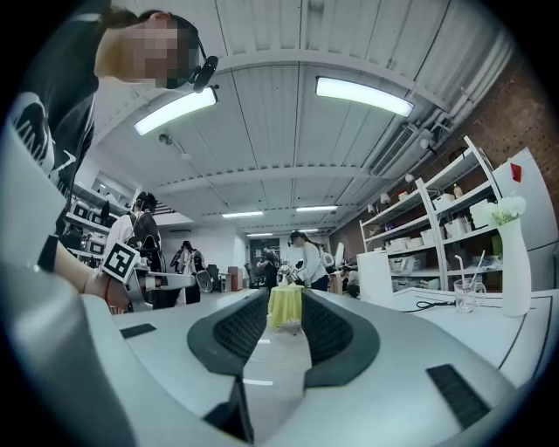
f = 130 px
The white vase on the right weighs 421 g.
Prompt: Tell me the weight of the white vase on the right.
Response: 421 g

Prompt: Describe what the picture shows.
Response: A wide-angle view past a gripper's dark jaws shows a large, bright workshop-like room with several people, white shelves along a brick wall, and a white vase of pale flowers on a white surface at the right.

Prompt: What depth does the camera see the point at (243,185) at? No need to be exact.
Response: Around 3.2 meters.

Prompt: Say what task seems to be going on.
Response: People seem to be using hand-held grippers with square markers, perhaps to record demonstrations, but the exact task isn't clear.

Prompt: Checking: how far is the spot at (375,278) from my camera right now? No need to be exact.
Response: Depth: 0.4 meters.

Prompt: Which lies at a shorter distance from the camera: the point at (182,130) or the point at (274,195)?
Response: Pretty sure it's the point at (182,130).

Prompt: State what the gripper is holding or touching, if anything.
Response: The gripper's jaws are open and don't appear to be holding anything.

